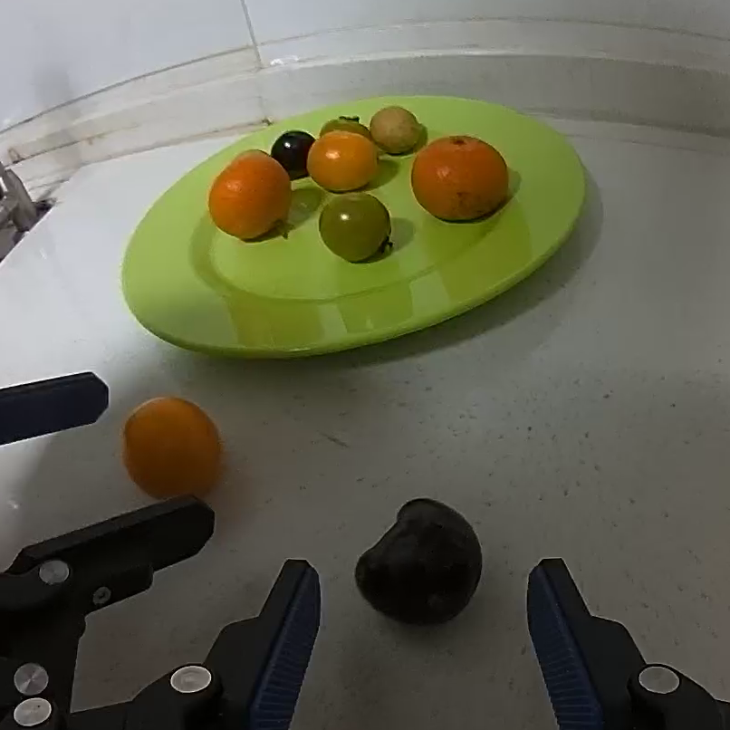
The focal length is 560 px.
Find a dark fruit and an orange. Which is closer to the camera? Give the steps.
Dark fruit: at (419, 573), depth: about 12.2 cm
Orange: at (169, 446), depth: about 15.1 cm
Compare the depths: 12.2 < 15.1
Closer: dark fruit
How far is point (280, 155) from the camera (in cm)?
26.3
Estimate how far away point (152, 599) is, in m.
0.15
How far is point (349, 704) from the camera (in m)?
0.13
